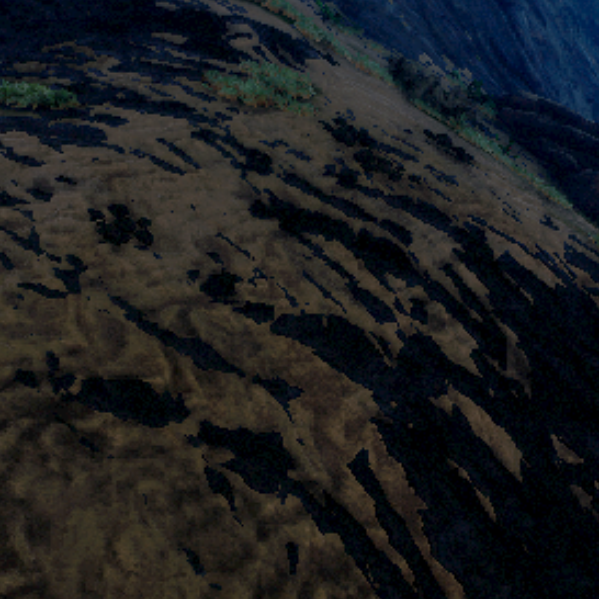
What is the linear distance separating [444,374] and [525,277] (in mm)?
2643

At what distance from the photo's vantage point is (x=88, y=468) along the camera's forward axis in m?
3.12

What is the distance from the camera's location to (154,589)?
263 centimetres

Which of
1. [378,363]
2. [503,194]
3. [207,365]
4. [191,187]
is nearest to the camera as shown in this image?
[207,365]

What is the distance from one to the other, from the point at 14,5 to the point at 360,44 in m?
9.69

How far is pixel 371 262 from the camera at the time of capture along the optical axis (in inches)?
245

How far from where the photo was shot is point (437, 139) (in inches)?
437

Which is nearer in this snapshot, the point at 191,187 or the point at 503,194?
the point at 191,187

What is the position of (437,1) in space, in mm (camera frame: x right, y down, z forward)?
(4885, -9796, 26434)

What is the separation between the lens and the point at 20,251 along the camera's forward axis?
4.74 meters

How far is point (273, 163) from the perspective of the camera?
7457 mm

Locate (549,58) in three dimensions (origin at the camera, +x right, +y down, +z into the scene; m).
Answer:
(10.84, -9.93, 32.08)

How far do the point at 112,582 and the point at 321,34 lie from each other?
13.4m

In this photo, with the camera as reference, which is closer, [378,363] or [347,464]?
[347,464]

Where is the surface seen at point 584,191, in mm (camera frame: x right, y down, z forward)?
(6557, -2340, 16389)

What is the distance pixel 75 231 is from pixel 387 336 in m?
2.28

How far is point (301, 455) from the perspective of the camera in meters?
3.74

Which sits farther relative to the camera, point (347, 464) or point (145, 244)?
point (145, 244)

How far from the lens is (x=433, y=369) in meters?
5.23

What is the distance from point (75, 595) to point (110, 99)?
266 inches

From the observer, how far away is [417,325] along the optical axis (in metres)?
5.67

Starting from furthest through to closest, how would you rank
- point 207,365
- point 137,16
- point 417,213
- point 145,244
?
point 137,16 → point 417,213 → point 145,244 → point 207,365

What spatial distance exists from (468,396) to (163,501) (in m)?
2.86
